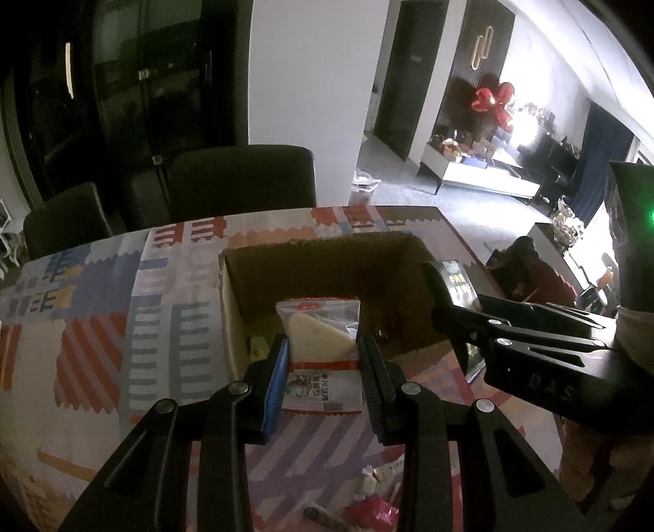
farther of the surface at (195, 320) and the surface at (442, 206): The surface at (442, 206).
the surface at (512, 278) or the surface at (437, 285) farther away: The surface at (512, 278).
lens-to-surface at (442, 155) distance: 74.7 in.
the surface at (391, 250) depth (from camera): 12.4 in.
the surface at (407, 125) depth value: 95.6 in.
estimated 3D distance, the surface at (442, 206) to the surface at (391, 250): 81.7 in.
